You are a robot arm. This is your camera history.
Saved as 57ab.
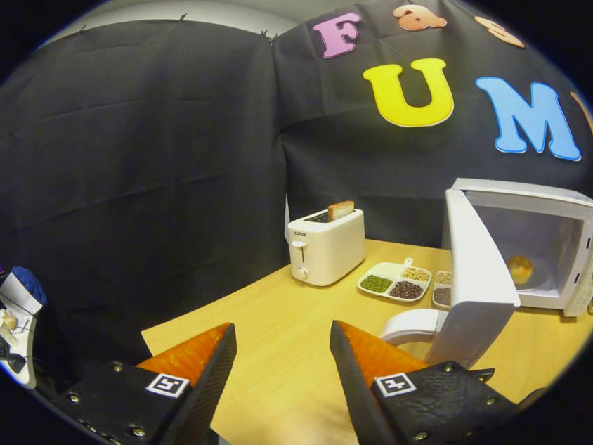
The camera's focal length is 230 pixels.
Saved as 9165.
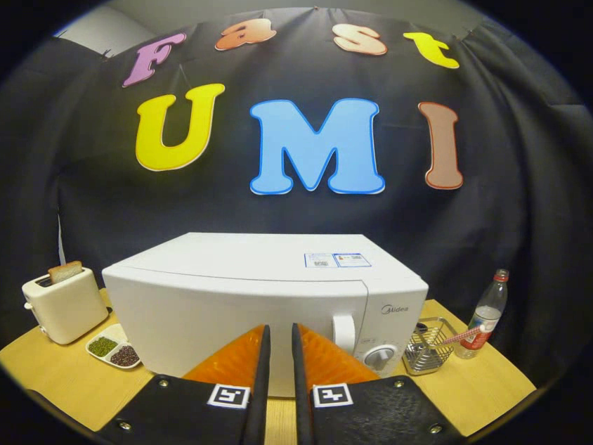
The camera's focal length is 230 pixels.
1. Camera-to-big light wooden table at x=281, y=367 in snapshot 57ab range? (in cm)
It's about 29.0 cm away.
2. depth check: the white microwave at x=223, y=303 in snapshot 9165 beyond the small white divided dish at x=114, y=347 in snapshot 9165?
No.
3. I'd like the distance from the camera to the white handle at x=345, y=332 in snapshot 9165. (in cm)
Roughly 18.8 cm.
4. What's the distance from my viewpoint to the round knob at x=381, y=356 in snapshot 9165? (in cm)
The camera is 21.3 cm from the round knob at x=381, y=356 in snapshot 9165.
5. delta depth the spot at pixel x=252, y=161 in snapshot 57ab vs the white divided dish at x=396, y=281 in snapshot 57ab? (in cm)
Just about 37.9 cm.
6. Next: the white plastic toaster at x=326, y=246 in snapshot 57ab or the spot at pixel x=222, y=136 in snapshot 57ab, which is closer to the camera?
I'd say the white plastic toaster at x=326, y=246 in snapshot 57ab.
